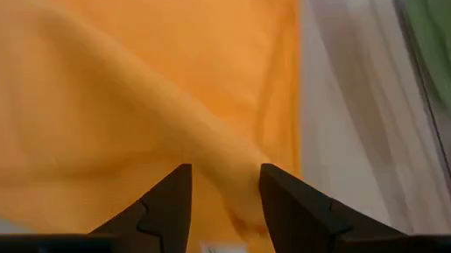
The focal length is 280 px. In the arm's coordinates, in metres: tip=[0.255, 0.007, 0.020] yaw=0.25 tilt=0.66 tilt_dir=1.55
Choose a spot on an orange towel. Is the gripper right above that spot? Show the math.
Orange towel: at (113, 74)
Going straight down, the gripper lands at: (218, 179)
Gap right in the image ≈ -0.050 m
Gap up in the image ≈ 0.047 m
Image right, in the arm's axes = (cos(yaw), sin(yaw)) = (cos(0.25), sin(0.25)) = (0.969, 0.247)
Image up, in the arm's axes = (-sin(yaw), cos(yaw)) = (-0.247, 0.969)
Move = gap right · image right + gap up · image up = -0.050 · (0.969, 0.247) + 0.047 · (-0.247, 0.969) = (-0.060, 0.033) m
Goal = tip + move = (0.255, 0.007) + (-0.060, 0.033) = (0.195, 0.040) m
Length of the move = √((-0.060)² + 0.033²) = 0.068 m
Lined up (within 0.02 m)? 0.068 ≥ 0.02, so no
